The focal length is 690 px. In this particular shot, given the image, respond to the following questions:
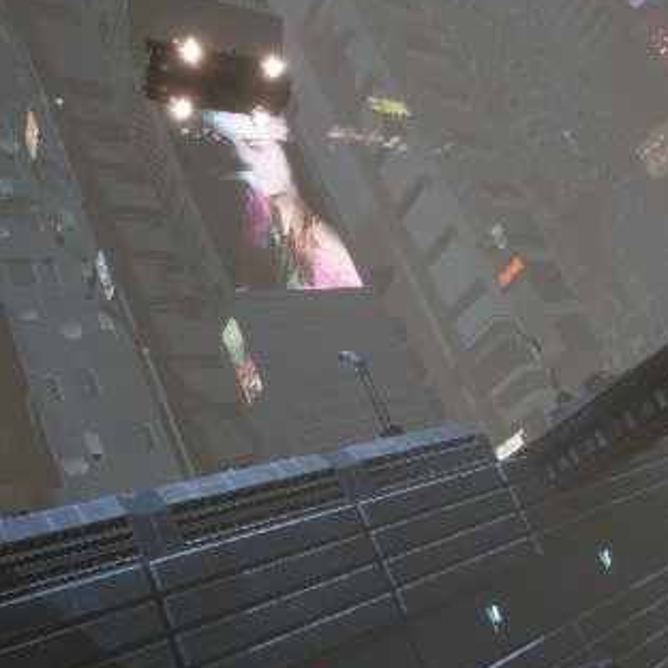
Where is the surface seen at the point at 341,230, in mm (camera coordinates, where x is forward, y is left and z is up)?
(44184, -829, 6043)

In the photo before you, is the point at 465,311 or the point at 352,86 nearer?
the point at 465,311

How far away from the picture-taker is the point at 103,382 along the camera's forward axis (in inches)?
1322

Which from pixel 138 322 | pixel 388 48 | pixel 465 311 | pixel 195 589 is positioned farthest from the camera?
pixel 388 48

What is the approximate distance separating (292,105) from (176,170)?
16.4 metres

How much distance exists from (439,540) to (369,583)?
119 inches

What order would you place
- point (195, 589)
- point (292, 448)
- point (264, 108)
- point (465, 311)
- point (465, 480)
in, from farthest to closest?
point (465, 311) → point (292, 448) → point (264, 108) → point (465, 480) → point (195, 589)

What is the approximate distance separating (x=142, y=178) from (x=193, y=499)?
29.5 m

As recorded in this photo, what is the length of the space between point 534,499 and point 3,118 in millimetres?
32637

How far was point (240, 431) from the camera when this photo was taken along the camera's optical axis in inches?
1441

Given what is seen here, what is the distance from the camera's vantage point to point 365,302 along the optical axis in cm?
4144

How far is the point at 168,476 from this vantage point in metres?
32.0

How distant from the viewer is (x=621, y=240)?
2792 inches

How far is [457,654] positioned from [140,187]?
1303 inches

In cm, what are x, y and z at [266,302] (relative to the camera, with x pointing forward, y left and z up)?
(3827, 320, 138)

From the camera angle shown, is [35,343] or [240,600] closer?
[240,600]

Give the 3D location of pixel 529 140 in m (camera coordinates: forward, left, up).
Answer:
(77.29, -21.94, 21.03)

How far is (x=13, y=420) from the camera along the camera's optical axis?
3569 cm

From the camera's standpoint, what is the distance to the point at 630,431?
20656 mm

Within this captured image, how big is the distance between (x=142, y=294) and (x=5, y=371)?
24.0 feet

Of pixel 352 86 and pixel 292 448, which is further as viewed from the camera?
pixel 352 86

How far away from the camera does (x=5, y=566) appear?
16.4 metres

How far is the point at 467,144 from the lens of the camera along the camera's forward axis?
68363 mm
